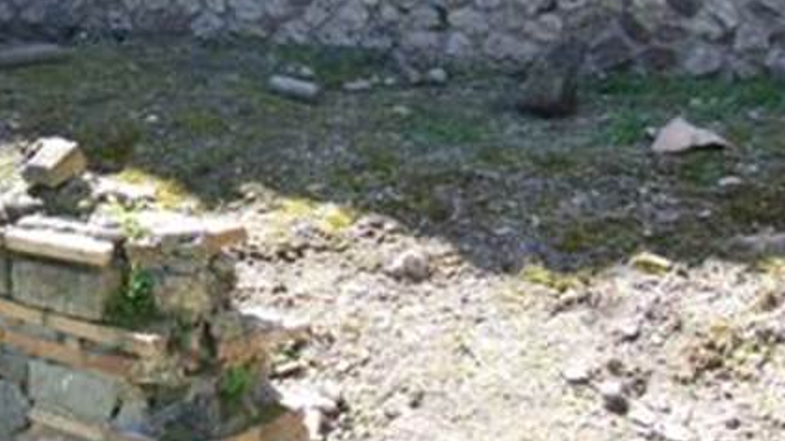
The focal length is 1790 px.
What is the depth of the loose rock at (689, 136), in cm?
715.2
